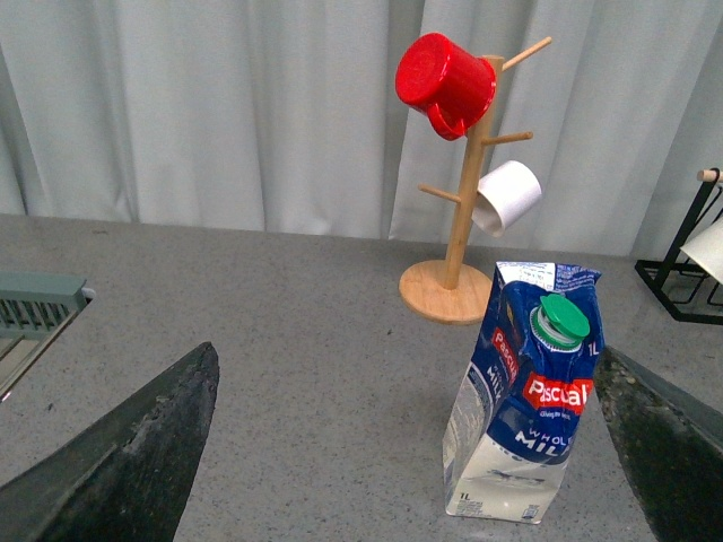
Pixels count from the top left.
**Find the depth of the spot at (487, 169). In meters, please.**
The spot at (487, 169) sits about 0.633 m away.

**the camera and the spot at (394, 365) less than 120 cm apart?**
yep

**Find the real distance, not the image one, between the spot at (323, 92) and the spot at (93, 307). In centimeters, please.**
Roughly 40.4 cm in a straight line.

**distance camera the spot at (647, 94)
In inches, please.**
23.0 in.

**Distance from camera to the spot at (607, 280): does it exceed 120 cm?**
nope

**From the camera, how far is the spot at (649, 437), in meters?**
That's 0.083 m.

